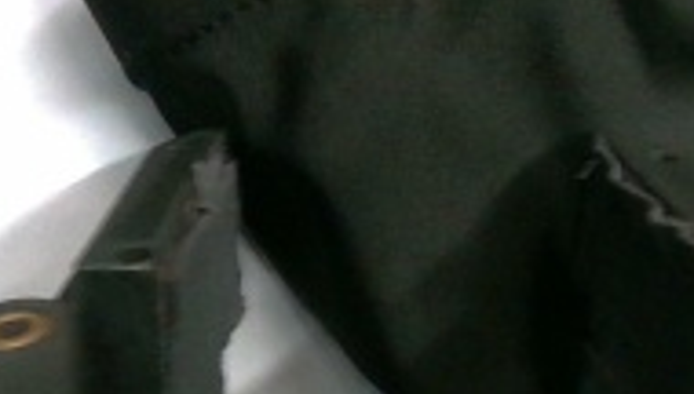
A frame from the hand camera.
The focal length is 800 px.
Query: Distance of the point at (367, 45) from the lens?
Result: Depth: 10.7 centimeters.
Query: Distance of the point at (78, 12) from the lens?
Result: Depth: 10.9 centimeters.
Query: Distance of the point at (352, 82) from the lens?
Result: Depth: 10.5 centimeters.
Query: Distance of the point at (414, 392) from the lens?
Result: Depth: 9.5 centimeters.
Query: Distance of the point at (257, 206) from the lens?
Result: Depth: 10.6 centimeters.
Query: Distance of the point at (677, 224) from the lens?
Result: Depth: 8.1 centimeters.
